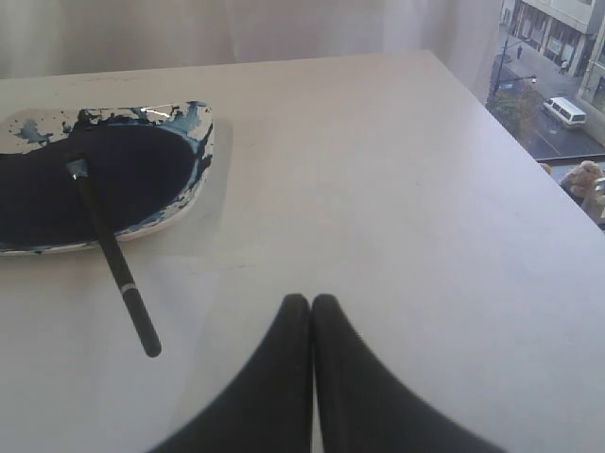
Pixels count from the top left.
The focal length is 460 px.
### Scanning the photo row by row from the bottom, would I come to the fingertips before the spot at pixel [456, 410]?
No.

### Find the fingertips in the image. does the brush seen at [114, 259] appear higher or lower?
In the image, the brush seen at [114, 259] appears higher than the fingertips.

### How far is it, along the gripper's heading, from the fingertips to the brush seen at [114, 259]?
183 mm along the approach axis.

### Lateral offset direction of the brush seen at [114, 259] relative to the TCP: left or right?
Should be left.

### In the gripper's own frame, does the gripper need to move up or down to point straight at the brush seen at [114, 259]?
You'd move down.

